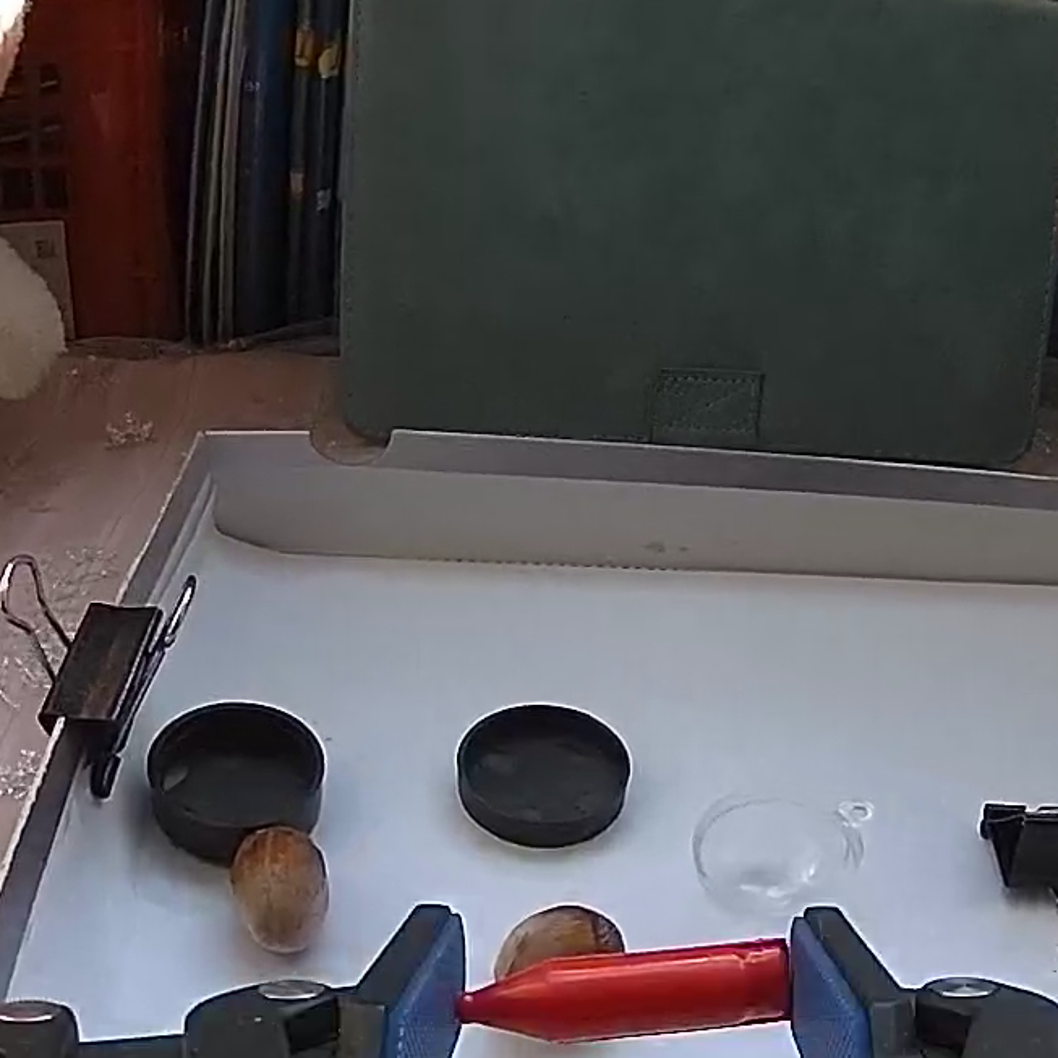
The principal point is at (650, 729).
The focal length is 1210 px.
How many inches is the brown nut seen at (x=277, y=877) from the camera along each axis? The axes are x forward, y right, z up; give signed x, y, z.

7.6, -2.3, -1.5

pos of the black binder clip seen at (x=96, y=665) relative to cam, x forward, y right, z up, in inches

8.0, -3.8, -0.2

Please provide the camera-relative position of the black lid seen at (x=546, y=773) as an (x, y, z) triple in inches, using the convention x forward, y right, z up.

9.3, -0.7, -1.0

